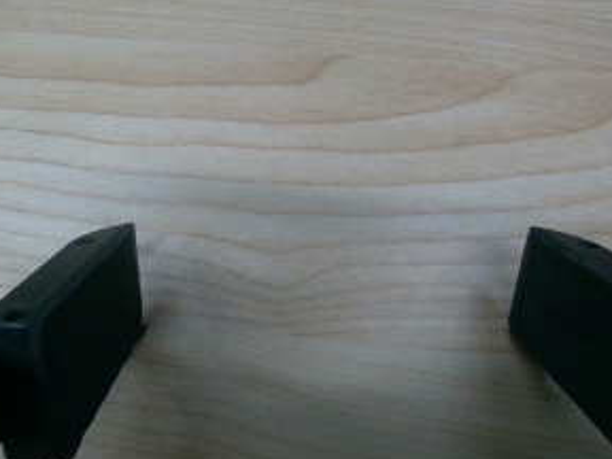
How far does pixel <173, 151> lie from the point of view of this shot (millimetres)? 121 mm
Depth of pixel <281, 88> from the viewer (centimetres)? 13.3 cm
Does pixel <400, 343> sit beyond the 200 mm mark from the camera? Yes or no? No
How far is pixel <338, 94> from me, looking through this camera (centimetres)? 13.3 cm
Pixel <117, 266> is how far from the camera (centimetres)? 7.9 cm
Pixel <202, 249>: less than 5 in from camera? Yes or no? Yes
